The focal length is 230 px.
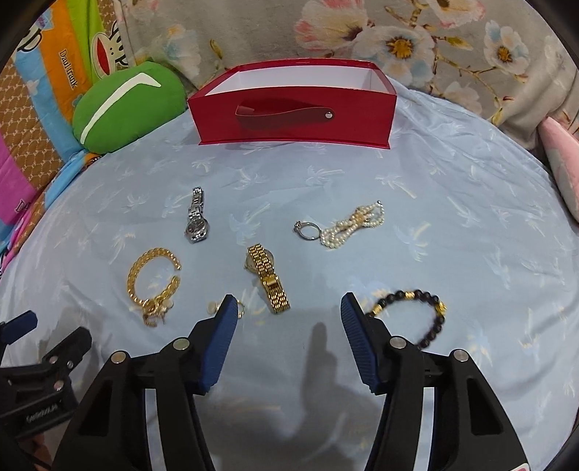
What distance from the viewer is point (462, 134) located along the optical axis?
1.102 feet

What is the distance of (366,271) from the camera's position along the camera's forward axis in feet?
0.560

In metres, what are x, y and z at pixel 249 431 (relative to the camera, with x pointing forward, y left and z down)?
(0.096, 0.024, 0.117)

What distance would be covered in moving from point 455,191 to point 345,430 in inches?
11.39

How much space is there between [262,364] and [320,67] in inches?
21.87

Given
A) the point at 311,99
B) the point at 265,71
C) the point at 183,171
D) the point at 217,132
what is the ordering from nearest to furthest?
the point at 311,99, the point at 183,171, the point at 217,132, the point at 265,71

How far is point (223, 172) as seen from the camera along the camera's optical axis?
0.284 meters

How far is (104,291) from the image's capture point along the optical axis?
166 millimetres

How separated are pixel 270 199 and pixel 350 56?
48.7cm

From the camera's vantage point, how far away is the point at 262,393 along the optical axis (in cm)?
11.4

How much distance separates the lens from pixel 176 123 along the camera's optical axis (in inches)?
17.61

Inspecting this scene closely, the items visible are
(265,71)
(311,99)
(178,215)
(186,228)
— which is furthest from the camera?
(265,71)

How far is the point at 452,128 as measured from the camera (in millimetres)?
343

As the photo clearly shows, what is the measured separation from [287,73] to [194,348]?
0.562 m

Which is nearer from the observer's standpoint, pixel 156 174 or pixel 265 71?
pixel 156 174

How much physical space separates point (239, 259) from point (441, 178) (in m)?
0.277

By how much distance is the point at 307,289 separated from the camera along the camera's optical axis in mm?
164

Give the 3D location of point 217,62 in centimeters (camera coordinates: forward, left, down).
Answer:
(47.6, 20.2, -48.9)

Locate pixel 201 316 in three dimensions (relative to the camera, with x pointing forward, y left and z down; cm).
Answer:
(15.2, 6.6, 6.0)

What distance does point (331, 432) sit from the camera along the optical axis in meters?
0.093

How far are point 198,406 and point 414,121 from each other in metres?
0.516

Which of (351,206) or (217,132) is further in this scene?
(217,132)

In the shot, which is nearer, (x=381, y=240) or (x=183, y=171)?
(x=381, y=240)
